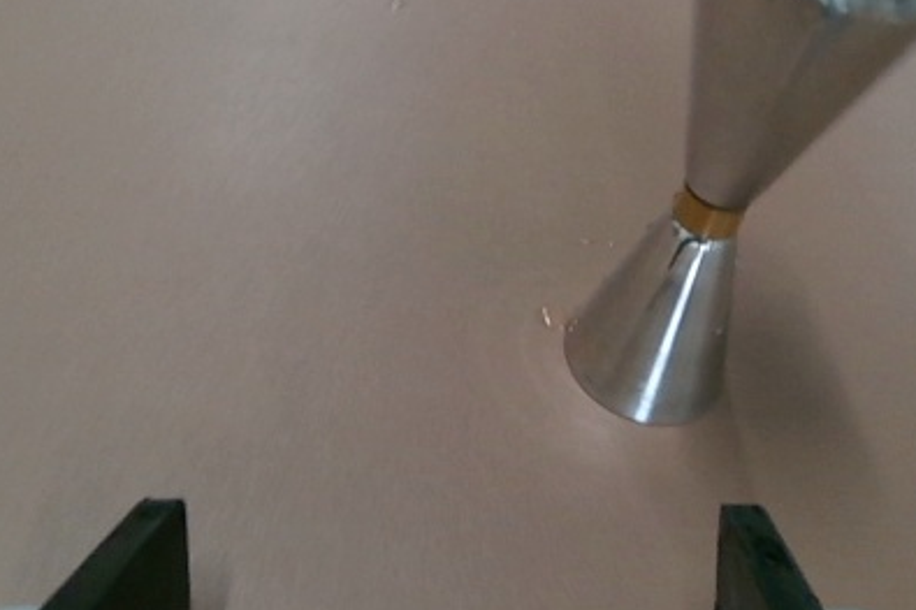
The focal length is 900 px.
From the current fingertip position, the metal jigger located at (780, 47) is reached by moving 5.8 centimetres to the right, 8.6 centimetres up and 0.5 centimetres forward.
